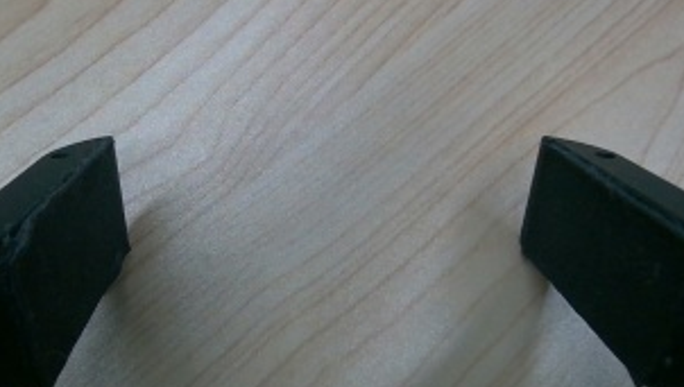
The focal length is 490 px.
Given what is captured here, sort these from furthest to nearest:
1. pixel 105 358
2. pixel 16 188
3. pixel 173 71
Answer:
pixel 173 71 → pixel 105 358 → pixel 16 188

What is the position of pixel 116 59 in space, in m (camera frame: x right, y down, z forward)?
(-0.054, -0.032, 0.113)

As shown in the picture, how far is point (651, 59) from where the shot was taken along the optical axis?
0.423ft

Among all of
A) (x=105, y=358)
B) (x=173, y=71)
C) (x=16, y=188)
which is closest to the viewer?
(x=16, y=188)

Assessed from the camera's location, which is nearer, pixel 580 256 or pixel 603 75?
pixel 580 256

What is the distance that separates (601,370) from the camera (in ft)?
0.33

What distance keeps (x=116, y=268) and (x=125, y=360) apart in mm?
18

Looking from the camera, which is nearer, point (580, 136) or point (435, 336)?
point (435, 336)

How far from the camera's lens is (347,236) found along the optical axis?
4.08 inches

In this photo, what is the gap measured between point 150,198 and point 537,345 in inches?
3.29

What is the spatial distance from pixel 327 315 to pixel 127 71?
73 mm

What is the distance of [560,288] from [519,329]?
1.8 centimetres

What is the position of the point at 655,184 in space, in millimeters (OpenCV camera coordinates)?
(43, -1, 72)

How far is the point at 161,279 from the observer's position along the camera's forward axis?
96mm

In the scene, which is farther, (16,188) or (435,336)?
(435,336)

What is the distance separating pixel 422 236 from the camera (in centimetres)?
10.5

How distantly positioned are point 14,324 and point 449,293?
0.250ft

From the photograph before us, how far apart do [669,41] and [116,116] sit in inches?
5.43

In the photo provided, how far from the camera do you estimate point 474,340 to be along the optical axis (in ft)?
0.32

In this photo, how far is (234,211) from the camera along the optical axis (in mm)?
103

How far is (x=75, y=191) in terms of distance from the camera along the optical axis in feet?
0.23

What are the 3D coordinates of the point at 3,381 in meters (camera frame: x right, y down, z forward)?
(-0.042, 0.024, 0.058)

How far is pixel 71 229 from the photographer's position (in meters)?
0.07
